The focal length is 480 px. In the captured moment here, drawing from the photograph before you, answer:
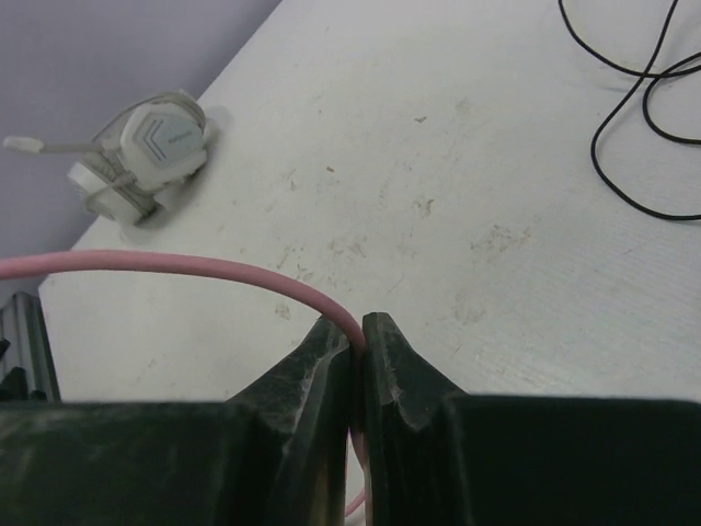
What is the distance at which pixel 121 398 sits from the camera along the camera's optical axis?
17.20 inches

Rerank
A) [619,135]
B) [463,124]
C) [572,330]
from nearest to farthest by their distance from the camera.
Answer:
[572,330] < [619,135] < [463,124]

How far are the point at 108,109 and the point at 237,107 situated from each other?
0.212 m

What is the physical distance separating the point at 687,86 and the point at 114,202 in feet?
1.747

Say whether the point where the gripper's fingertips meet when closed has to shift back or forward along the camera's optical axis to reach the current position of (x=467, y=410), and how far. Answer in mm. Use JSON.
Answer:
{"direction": "back", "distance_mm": 116}

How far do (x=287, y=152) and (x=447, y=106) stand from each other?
0.179 meters

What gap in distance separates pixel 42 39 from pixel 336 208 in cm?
50.7

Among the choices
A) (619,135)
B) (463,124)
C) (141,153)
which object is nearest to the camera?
(619,135)

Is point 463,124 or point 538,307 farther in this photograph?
point 463,124

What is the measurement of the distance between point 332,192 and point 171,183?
0.781ft

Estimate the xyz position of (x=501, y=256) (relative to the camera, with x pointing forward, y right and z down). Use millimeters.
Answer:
(284, 91, -4)

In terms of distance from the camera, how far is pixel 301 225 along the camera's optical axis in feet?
1.358

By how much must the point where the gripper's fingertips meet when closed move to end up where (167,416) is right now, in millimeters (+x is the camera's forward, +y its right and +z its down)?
(-116, -15, -7)

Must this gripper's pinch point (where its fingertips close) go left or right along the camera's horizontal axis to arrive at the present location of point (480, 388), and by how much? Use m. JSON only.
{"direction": "right", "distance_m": 0.067}

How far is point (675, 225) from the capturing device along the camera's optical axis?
23.5 cm

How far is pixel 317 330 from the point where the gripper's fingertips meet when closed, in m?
0.030

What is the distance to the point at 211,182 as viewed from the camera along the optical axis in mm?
555

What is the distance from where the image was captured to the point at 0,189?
65.8 cm

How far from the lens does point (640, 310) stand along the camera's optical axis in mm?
224

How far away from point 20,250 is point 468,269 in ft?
2.255

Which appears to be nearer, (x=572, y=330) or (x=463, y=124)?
(x=572, y=330)

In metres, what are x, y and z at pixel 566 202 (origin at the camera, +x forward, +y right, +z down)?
(0.277, 0.129, -0.036)

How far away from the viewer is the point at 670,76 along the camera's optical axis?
0.276 metres

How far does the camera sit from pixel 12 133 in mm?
641

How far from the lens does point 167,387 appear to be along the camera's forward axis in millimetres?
406

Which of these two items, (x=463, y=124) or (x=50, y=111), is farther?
(x=50, y=111)

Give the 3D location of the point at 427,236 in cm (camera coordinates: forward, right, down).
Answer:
(32.7, 5.3, -1.9)
